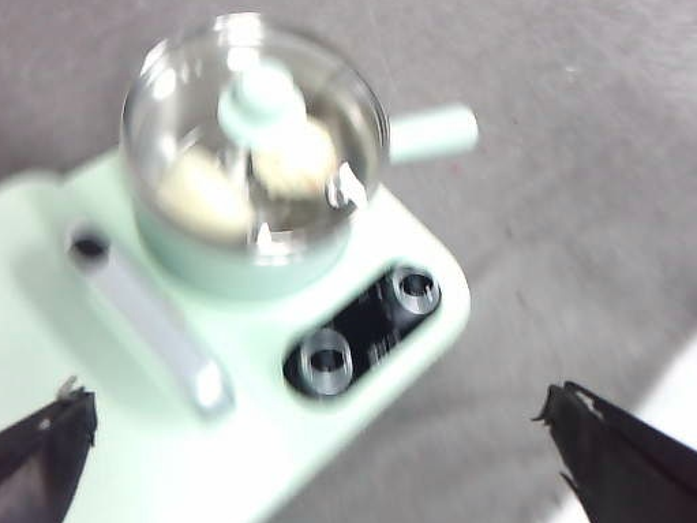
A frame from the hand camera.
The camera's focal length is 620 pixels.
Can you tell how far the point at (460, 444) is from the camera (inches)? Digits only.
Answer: 18.3
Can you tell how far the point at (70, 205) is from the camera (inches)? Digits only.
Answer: 15.0
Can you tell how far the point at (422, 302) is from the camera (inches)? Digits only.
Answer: 16.8
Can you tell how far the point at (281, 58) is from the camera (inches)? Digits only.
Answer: 15.2
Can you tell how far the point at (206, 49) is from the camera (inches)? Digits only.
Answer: 14.5
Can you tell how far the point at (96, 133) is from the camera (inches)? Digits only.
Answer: 19.8
